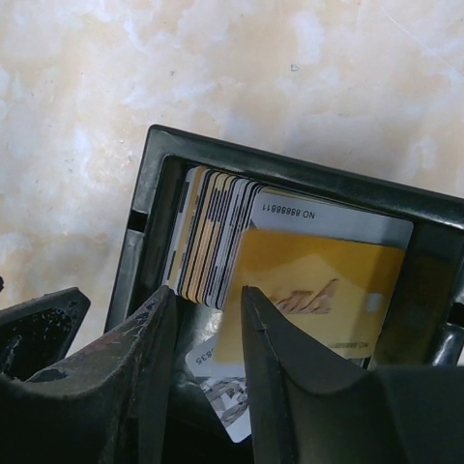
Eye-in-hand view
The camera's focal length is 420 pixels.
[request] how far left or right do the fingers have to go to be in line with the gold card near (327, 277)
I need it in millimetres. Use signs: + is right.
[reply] +45
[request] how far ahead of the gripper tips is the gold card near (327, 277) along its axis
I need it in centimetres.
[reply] 1.2
